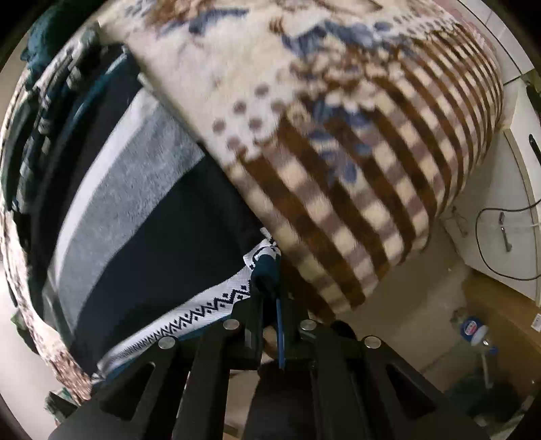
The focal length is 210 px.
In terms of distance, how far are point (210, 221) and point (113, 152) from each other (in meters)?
0.121

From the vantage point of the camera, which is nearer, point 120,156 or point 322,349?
point 322,349

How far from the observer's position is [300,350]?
0.066 m

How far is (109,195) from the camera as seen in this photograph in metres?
0.141

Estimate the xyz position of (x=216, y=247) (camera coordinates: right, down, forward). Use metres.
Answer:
(-0.040, 0.014, 0.140)

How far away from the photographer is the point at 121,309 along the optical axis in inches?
5.87

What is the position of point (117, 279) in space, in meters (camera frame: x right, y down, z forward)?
(-0.147, 0.048, 0.150)

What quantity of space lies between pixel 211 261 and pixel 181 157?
80 mm

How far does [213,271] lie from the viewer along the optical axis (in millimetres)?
141

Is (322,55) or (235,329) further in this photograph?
(322,55)

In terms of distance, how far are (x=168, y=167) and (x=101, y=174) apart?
0.085 meters

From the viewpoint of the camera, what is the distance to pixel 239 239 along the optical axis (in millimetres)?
142

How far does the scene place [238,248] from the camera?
14.1cm

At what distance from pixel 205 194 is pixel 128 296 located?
0.396 feet

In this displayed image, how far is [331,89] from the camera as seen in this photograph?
0.438 feet

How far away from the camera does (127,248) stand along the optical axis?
14.7cm

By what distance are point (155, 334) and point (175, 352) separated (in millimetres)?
124

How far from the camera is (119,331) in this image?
150 millimetres

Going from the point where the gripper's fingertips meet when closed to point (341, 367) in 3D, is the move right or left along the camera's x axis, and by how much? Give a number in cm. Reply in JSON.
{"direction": "right", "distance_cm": 2.0}

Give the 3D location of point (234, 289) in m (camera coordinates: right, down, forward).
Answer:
(-0.028, 0.044, 0.140)

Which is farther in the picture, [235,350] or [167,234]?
[167,234]

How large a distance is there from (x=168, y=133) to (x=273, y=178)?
9.2 cm

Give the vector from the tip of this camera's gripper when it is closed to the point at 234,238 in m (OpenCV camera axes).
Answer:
(-0.029, -0.029, 0.013)

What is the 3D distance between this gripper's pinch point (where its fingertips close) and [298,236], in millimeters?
40

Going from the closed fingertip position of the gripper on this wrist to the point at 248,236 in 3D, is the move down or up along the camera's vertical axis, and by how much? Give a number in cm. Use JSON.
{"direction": "up", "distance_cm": 3.1}
